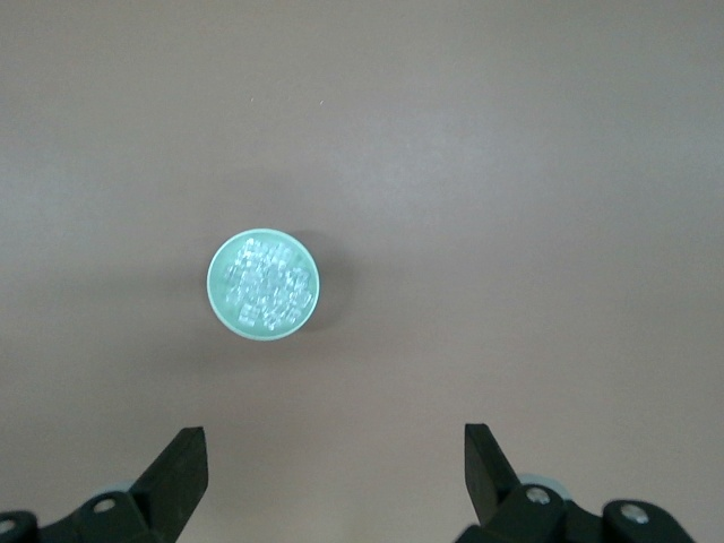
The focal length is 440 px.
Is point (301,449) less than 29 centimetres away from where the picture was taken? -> no
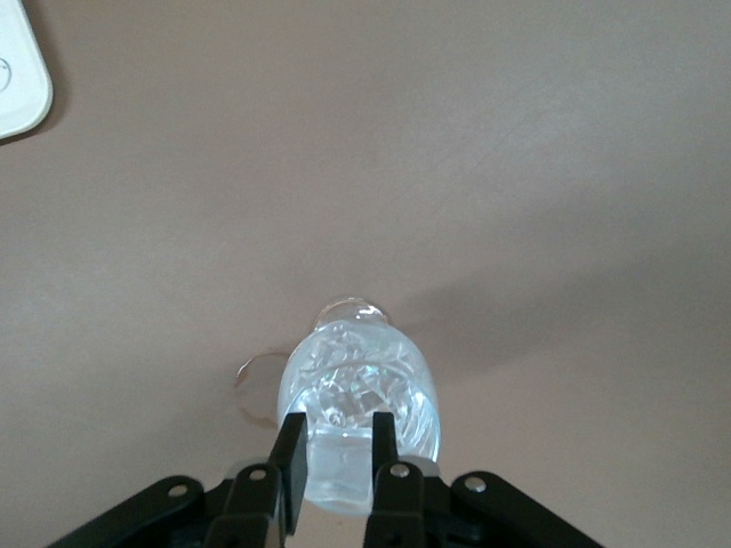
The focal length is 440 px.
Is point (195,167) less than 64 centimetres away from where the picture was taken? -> yes
